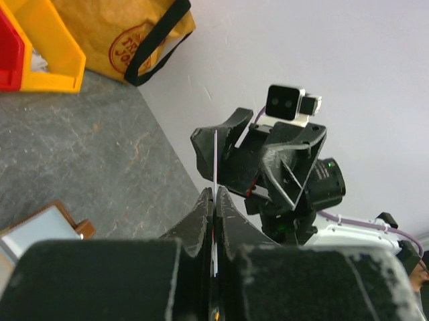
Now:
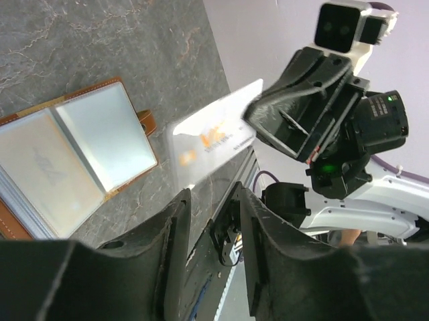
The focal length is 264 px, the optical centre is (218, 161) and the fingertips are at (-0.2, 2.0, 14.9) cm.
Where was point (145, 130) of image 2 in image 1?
[82, 237]
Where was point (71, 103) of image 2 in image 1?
[14, 231]
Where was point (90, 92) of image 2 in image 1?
[29, 219]
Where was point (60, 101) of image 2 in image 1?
[6, 231]
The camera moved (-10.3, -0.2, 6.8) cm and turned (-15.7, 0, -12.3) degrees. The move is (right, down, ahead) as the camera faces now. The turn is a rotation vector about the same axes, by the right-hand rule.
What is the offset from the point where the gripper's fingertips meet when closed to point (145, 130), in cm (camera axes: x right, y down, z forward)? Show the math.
Match in image 1: (82, 237)
Lens distortion: small
With the camera's turn undone = (82, 237) rotated by (15.7, 0, 12.3) degrees = (80, 134)
Parallax in x = 80 - 145 = -65 px
Pixels from centre = 80 - 218 = -138 px
Depth = (focal length * move right - pixels from centre * move ahead) / parallax = (264 * (-10.3) - (-138) * 6.8) / (-65) = (-2719.2 - (-938.4)) / (-65) = -1780.8 / (-65) = 27.4 cm
Right of the camera = (x - centre x) * depth / focal length = (145 - 218) * 27.4 / 264 = -7.6 cm
Down from the camera = (y - centre y) * depth / focal length = (130 - 161) * 27.4 / 264 = -3.2 cm
From the fingertips = (right, down, depth) - fingertips = (-7.6, -3.2, 27.4) - (-0.2, 2.0, 14.9) = (-7.4, -5.2, 12.5) cm
Is that point where the fingertips would close? no
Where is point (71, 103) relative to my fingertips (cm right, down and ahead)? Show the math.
Match in image 1: (14, 231)
Lens distortion: small
With the camera's turn undone = (14, 231) rotated by (15.7, 0, 12.3) degrees = (14, 114)
Parallax in x = 14 - 71 = -57 px
Pixels from centre = 14 - 218 = -204 px
Depth = (focal length * move right - pixels from centre * move ahead) / parallax = (264 * (-10.3) - (-204) * 6.8) / (-57) = (-2719.2 - (-1387.2)) / (-57) = -1332 / (-57) = 23.4 cm
Right of the camera ≈ -13.3 cm
Down from the camera ≈ -5.1 cm
From the fingertips = (right, down, depth) - fingertips = (-13.3, -5.1, 23.4) - (-0.2, 2.0, 14.9) = (-13.1, -7.1, 8.5) cm
Is that point where the fingertips would close? no
